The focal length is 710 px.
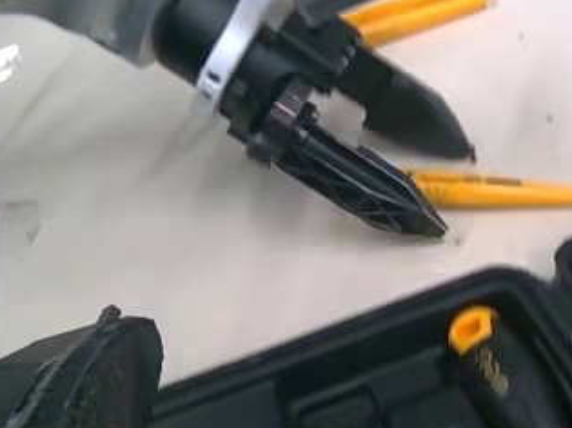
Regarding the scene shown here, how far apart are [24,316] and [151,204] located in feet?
0.284

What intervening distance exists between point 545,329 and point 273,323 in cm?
12.3

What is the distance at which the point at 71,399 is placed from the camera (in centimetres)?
7.0

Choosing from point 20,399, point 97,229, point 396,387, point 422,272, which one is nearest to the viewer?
point 20,399

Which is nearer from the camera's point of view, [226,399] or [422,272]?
[226,399]

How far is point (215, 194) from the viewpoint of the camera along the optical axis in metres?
0.388

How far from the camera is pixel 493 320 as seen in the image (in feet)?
0.778

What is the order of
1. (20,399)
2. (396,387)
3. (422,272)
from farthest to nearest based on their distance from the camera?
(422,272) → (396,387) → (20,399)

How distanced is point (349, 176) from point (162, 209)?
12.7 cm

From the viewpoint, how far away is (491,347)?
0.745 ft

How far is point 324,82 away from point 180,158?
0.443 feet

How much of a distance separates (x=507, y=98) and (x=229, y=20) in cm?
17.0

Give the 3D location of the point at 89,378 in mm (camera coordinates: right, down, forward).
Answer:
(-20, 17, 74)

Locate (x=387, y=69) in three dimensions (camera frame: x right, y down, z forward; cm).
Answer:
(4.9, -6.9, 34.6)

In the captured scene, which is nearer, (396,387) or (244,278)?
(396,387)

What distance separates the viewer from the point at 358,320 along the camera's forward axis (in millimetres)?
253

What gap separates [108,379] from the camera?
3.13 inches

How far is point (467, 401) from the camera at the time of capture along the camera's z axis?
223mm

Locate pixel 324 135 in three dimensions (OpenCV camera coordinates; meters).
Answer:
(0.016, -0.033, 0.304)

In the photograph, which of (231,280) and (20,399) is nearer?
(20,399)

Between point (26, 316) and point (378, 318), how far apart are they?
0.190 m

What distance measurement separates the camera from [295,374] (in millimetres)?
246

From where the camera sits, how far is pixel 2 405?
69 millimetres
